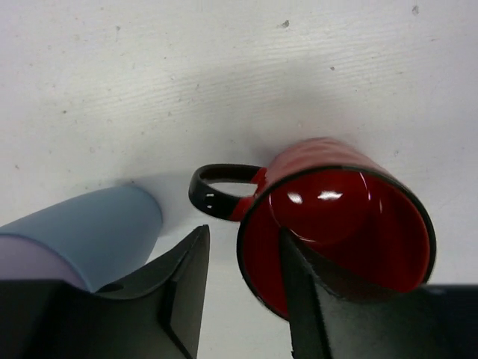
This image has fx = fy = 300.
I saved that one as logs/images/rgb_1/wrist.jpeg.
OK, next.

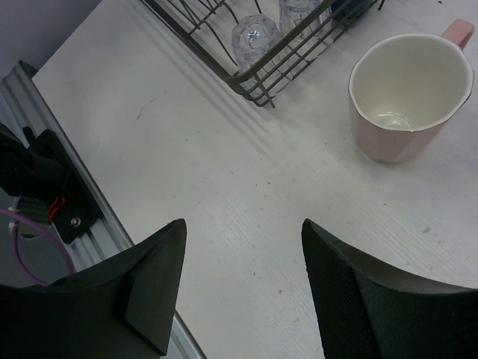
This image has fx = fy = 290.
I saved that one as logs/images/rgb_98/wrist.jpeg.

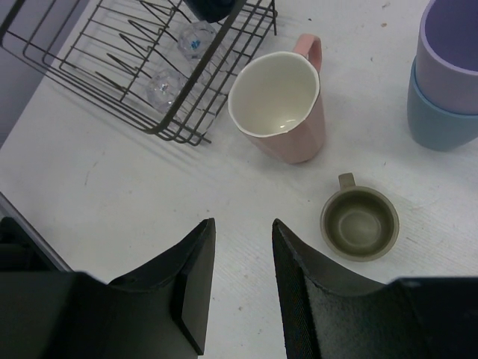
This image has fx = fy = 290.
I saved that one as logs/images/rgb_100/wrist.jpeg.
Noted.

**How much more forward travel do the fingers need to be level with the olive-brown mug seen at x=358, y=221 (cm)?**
7.9

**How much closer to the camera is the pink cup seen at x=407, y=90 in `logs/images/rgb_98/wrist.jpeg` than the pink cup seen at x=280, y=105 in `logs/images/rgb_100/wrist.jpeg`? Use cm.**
4.6

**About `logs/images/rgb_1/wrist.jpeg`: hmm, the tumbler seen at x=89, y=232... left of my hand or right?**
left

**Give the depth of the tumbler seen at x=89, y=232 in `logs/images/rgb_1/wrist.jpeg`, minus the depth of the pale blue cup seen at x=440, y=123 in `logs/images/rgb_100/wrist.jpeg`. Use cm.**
-6.9

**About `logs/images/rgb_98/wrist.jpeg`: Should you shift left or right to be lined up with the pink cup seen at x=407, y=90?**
right

